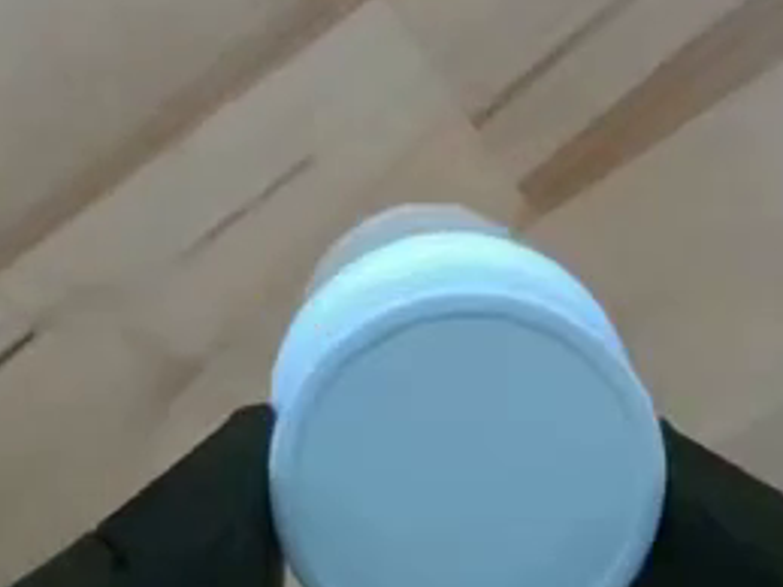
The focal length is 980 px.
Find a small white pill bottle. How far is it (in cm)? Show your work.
Position in the image: (470, 455)
Opposite edges: (273, 435), (660, 435)
Size in the image = 660 - 273 = 387 px
Real size ≈ 3.4 cm
Distance = focal length × real size / size in the image = 980 × 3.4 / 387 = 8.6 cm
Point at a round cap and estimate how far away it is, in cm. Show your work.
Position in the image: (303, 485)
Opposite edges: (273, 435), (660, 435)
Size in the image = 660 - 273 = 387 px
Real size ≈ 3.4 cm
Distance = focal length × real size / size in the image = 980 × 3.4 / 387 = 8.6 cm
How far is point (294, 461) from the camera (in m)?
0.087
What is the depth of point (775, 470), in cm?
15.2
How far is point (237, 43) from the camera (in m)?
0.159
